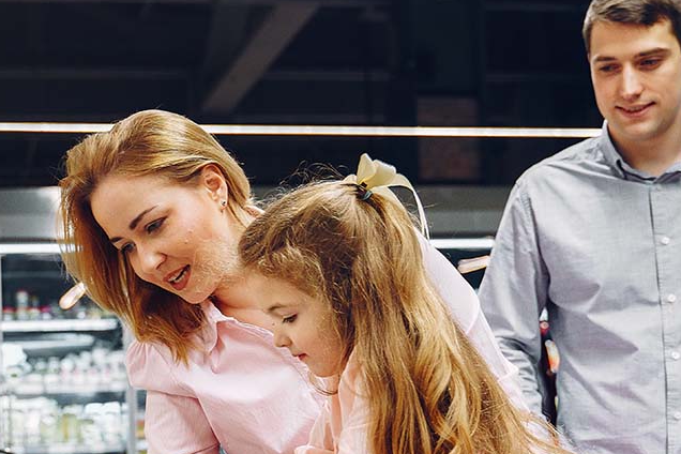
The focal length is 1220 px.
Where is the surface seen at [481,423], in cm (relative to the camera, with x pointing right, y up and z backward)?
(18, -25, -152)

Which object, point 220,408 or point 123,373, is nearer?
point 220,408

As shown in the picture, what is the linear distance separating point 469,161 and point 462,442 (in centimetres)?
864

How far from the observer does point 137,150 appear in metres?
1.87

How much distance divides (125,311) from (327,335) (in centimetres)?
51

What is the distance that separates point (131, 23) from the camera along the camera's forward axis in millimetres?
10301

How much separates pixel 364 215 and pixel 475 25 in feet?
24.3

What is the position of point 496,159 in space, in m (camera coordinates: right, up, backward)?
(1.39, 0.61, -10.94)

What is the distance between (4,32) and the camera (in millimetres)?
10166

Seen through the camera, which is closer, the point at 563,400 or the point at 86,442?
the point at 563,400

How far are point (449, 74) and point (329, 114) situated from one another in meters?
3.00

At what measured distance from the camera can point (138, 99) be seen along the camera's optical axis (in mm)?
11621

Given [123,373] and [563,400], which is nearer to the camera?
[563,400]

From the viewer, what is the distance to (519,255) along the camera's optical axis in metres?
2.29

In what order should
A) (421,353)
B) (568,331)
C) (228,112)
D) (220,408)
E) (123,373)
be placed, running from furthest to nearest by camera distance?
(228,112) → (123,373) → (568,331) → (220,408) → (421,353)

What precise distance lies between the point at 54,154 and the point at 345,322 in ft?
40.6

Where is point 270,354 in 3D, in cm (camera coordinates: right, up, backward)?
(-11, -20, -189)

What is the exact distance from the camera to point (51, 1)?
33.0 ft

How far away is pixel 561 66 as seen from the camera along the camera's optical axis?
1139 centimetres

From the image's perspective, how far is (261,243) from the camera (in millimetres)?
1644

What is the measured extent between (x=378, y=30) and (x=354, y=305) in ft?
31.0

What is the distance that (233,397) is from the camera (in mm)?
1833

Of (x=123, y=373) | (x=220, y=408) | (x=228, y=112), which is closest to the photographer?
(x=220, y=408)
